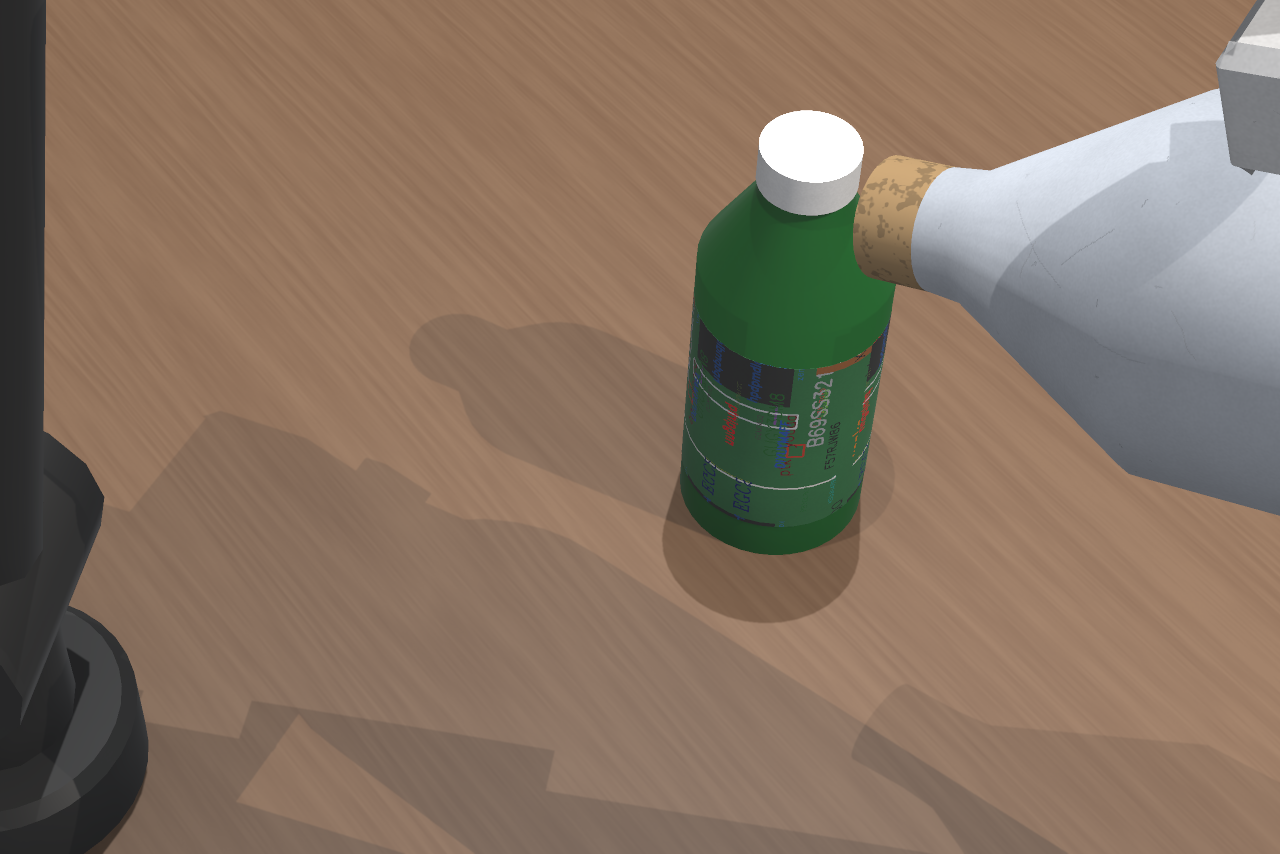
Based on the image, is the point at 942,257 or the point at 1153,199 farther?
the point at 942,257

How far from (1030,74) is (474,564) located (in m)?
0.321

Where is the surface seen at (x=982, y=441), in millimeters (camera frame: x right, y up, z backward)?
(117, -5, -814)

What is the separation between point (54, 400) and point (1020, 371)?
1.093 feet

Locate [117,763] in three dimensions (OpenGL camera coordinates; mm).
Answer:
(-150, -97, -686)

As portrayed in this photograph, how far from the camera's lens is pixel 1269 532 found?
2.602ft

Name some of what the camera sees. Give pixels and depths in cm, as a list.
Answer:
- bottle (784, 348): 70.4 cm

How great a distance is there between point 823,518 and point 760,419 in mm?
57

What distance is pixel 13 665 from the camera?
0.615m

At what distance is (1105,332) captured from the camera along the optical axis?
0.494 m

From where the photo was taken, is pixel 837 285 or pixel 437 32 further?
pixel 437 32

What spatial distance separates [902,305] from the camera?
854 millimetres

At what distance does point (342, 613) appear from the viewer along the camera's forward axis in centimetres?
75.9

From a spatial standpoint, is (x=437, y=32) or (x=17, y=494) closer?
(x=17, y=494)

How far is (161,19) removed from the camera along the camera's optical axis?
94.1 cm

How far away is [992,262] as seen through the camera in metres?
0.529

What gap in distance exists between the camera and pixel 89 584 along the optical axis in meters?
0.763

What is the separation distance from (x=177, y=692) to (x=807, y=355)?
22.0cm
